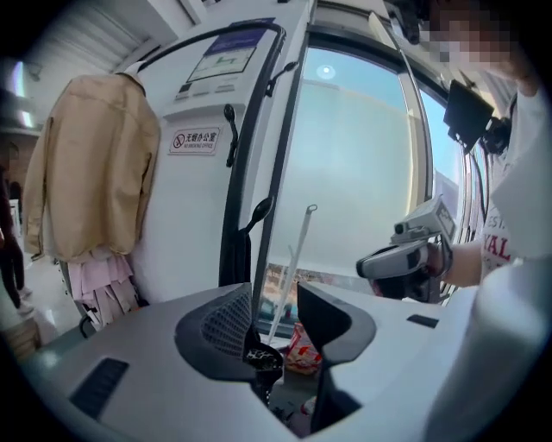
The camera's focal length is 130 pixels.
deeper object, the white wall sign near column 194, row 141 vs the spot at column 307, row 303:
the white wall sign near column 194, row 141
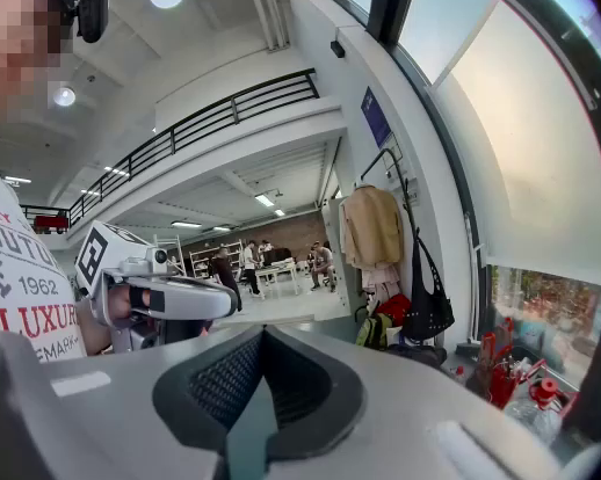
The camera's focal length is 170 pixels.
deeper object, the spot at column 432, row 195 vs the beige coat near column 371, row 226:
the beige coat near column 371, row 226
